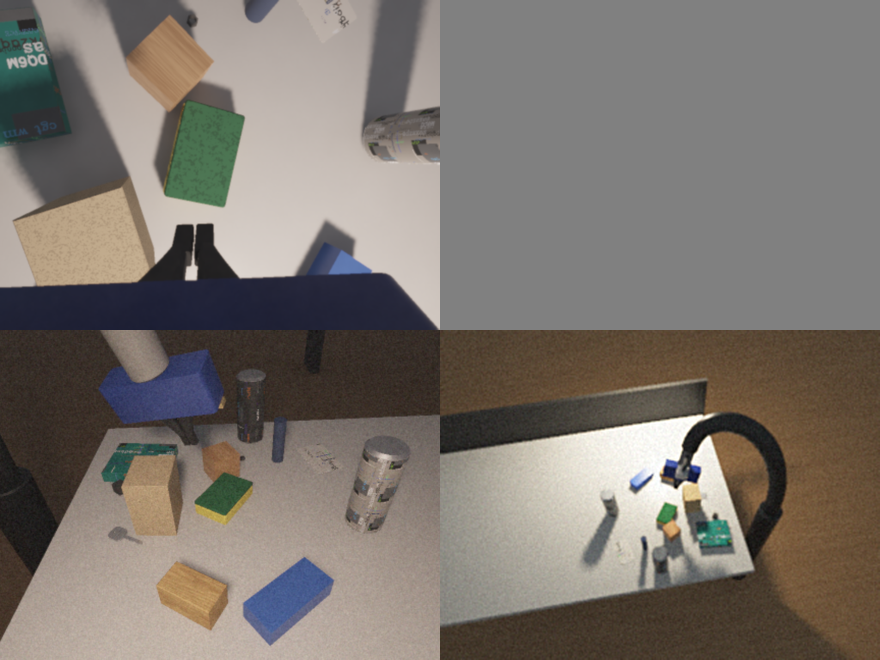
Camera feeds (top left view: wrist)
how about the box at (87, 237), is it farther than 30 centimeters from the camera No
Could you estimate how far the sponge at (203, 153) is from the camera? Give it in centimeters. 25 centimeters
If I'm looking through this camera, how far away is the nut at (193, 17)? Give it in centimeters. 27 centimeters
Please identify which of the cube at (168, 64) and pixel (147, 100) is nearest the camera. The cube at (168, 64)
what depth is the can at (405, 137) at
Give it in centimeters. 27 centimeters
